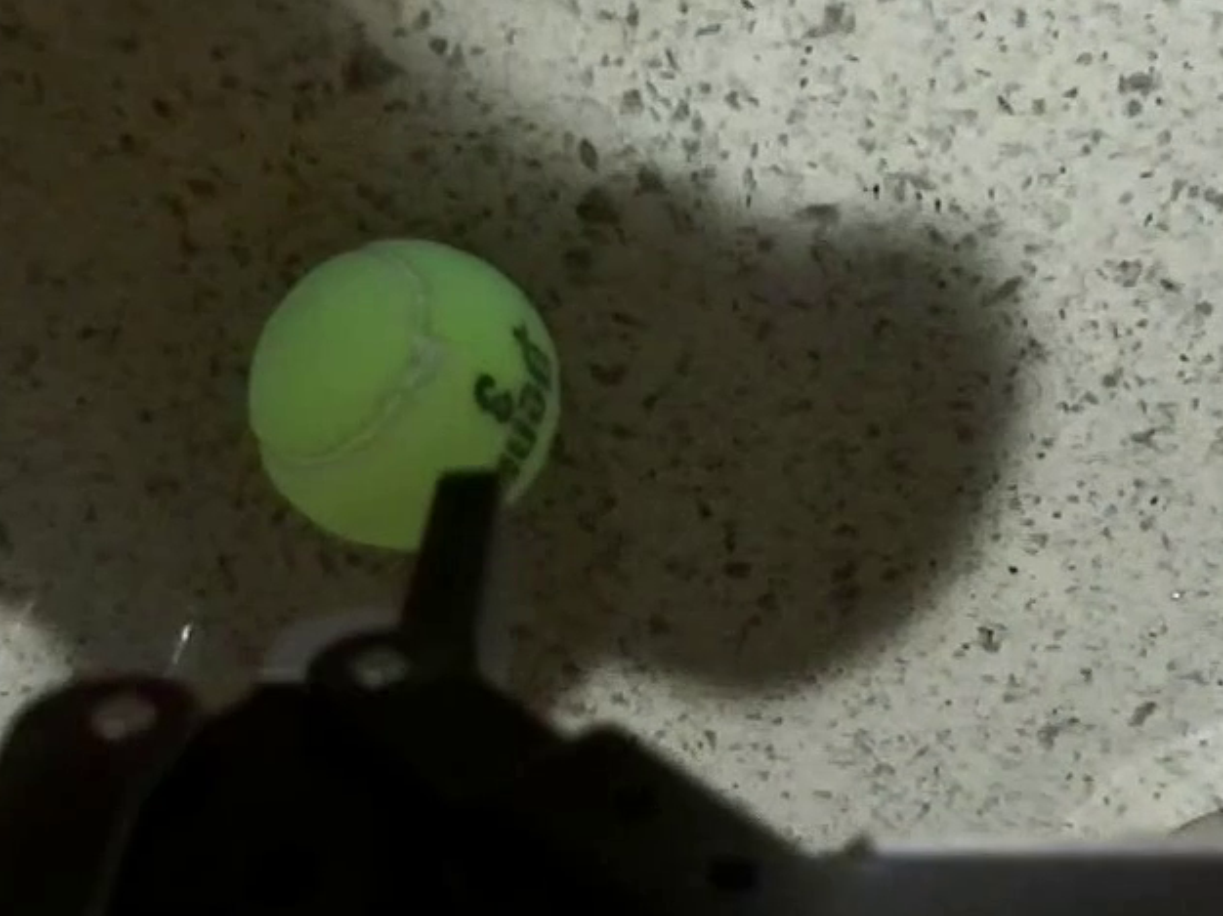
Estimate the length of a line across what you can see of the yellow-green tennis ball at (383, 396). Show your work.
True span: about 6.5 cm
Opposite edges: (261, 457), (540, 320)
Apparent span = sqrt((540 - 261)^2 + (457 - 320)^2) = 311 px
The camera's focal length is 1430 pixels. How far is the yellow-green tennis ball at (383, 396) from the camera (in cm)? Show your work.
Distance = focal length * true span / apparent span = 1430 * 6.5 / 311 = 29.9 cm
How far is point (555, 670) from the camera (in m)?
0.409
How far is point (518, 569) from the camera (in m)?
0.389
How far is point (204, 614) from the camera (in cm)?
39.4
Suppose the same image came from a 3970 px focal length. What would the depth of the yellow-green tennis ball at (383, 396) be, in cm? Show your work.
Distance = focal length * true span / apparent span = 3970 * 6.5 / 311 = 83.0 cm
